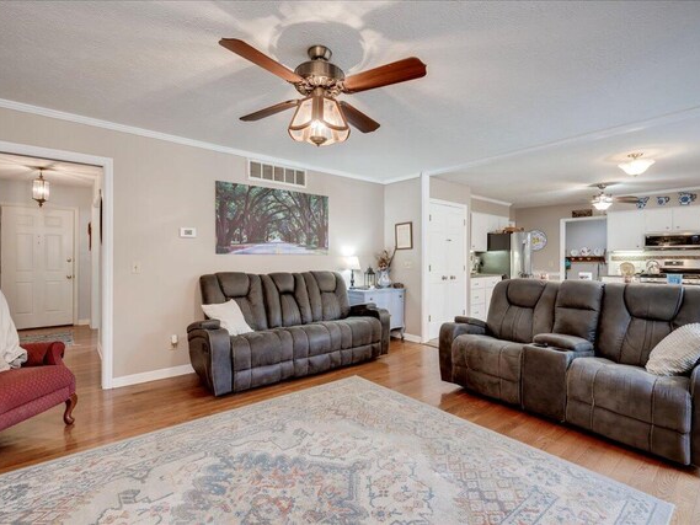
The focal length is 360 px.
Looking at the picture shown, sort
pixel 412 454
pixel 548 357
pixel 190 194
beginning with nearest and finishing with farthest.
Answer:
1. pixel 412 454
2. pixel 548 357
3. pixel 190 194

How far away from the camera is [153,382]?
3.63 metres

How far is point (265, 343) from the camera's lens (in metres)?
3.43

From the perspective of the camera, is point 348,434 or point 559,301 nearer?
point 348,434

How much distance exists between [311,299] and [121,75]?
9.44 feet

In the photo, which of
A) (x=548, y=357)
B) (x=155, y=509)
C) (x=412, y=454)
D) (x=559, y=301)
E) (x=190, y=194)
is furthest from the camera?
(x=190, y=194)

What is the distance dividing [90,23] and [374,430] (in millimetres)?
3088

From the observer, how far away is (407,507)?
181cm

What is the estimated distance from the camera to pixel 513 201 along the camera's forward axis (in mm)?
7784

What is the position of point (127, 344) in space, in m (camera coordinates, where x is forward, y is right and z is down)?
(3.57, -2.21, 0.82)

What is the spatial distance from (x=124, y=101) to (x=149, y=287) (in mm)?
1762

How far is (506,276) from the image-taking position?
278 inches

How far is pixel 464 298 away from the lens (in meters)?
6.16

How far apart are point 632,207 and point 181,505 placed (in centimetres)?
825

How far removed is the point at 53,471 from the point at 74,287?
5.68 m

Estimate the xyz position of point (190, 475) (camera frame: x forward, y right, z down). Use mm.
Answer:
(2064, -920, 1224)

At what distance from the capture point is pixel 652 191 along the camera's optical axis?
6.48m

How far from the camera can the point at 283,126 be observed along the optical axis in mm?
3470

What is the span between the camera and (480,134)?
12.3 ft

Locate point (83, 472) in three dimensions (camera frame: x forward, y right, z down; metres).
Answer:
(2.08, -1.55, 1.22)

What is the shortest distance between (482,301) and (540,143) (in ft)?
11.4

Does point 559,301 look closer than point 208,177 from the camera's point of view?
Yes
